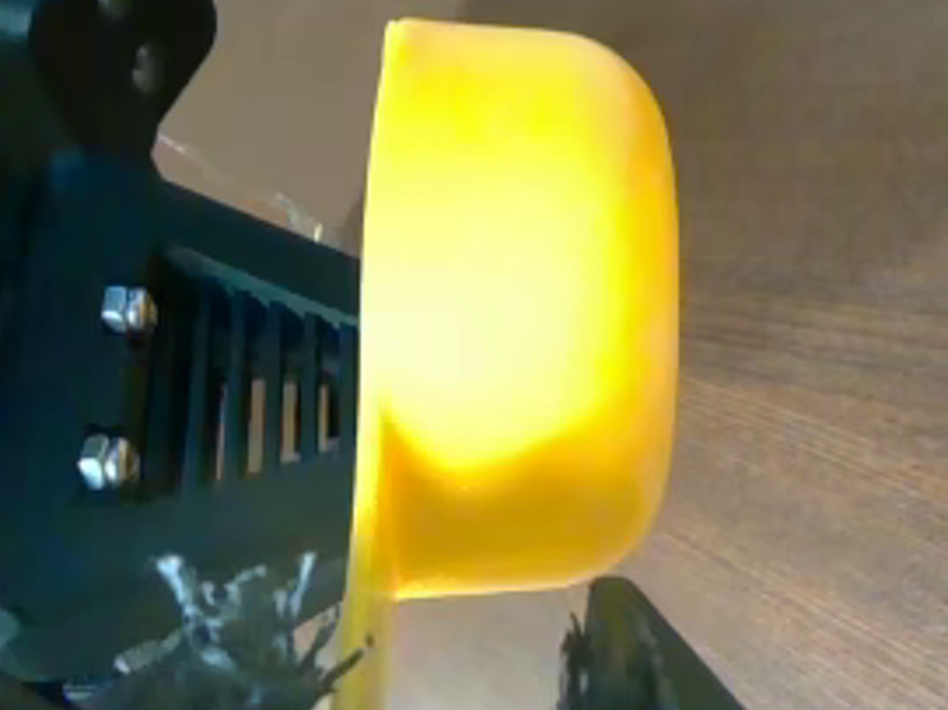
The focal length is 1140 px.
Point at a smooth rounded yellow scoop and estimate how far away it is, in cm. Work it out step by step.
Pixel: (519, 229)
Endpoints: (360, 430), (670, 452)
Apparent span = sqrt((670 - 360)^2 + (452 - 430)^2) = 311 px
Actual span ≈ 2.9 cm
Distance = focal length * actual span / apparent span = 1140 * 2.9 / 311 = 10.6 cm
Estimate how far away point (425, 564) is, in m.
0.105
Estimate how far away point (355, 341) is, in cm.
15.2
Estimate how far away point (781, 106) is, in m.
0.472
